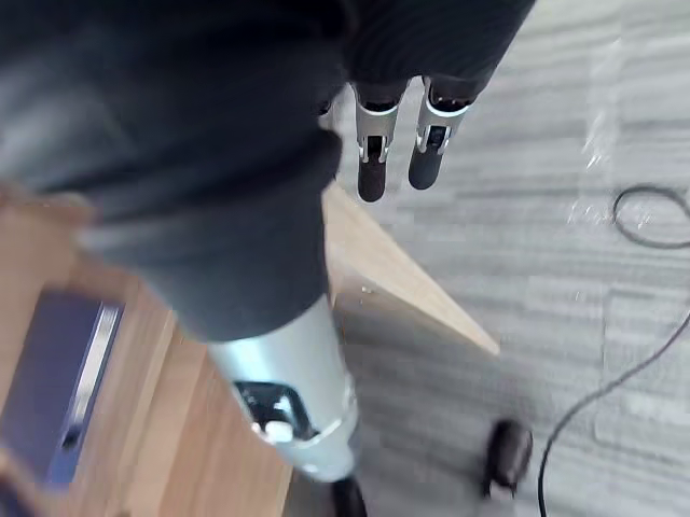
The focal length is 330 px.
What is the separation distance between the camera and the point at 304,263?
0.063 meters

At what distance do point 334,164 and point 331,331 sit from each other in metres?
0.037

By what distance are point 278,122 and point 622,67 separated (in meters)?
1.057

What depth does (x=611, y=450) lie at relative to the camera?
1.819 ft

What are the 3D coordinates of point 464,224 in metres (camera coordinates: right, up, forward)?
(0.314, 0.114, 0.801)

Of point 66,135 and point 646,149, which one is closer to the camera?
point 66,135

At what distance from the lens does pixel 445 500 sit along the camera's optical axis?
646mm

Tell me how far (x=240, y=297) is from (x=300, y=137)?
0.098ft

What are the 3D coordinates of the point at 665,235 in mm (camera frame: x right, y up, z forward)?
(620, 67, 606)

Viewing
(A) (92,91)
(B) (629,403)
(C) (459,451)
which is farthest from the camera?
(C) (459,451)

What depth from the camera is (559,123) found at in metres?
0.767

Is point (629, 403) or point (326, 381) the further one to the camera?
point (629, 403)

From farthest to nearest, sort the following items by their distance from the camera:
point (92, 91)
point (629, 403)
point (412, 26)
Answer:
point (629, 403) → point (412, 26) → point (92, 91)

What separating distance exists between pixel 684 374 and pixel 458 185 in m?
0.565

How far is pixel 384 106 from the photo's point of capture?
5.45 inches

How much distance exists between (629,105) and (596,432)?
68.6cm

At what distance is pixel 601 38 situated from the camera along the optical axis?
78.4cm

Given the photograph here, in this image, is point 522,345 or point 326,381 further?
point 522,345

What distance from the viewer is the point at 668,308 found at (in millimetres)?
573

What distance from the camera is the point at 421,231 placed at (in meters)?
0.856

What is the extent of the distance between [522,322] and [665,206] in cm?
34.3

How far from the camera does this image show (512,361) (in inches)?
26.18

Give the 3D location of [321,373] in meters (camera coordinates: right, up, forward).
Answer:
(-0.003, -0.024, 0.075)
